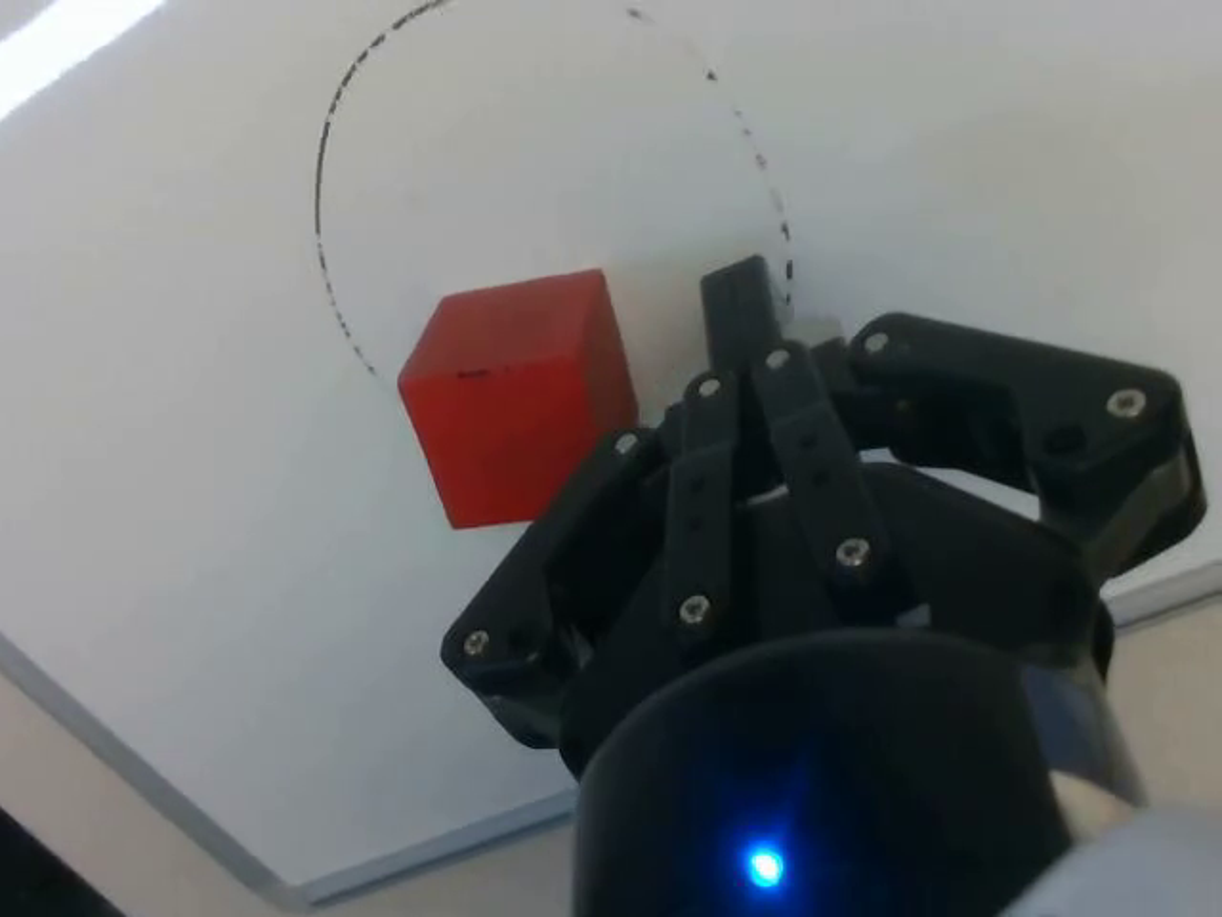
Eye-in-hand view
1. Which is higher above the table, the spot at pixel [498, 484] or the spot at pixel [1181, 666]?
the spot at pixel [498, 484]
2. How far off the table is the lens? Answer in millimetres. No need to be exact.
291 mm
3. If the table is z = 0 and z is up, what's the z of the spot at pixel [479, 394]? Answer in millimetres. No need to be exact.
52 mm
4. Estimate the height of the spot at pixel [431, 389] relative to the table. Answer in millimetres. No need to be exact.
51 mm
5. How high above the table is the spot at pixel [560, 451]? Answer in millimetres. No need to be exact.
54 mm
